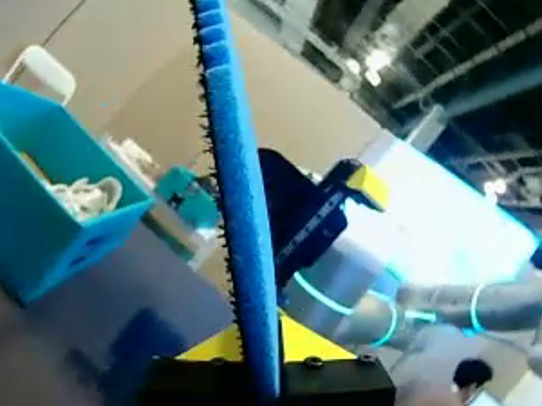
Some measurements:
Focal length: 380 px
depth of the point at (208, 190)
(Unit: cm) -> ~184.3 centimeters
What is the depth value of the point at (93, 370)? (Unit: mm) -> ~400 millimeters
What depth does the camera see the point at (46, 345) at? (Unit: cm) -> ~36.7 centimeters
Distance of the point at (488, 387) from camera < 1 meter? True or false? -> false
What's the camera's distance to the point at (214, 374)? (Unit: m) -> ~0.082 meters
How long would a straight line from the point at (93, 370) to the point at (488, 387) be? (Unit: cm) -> ~279.3 centimeters
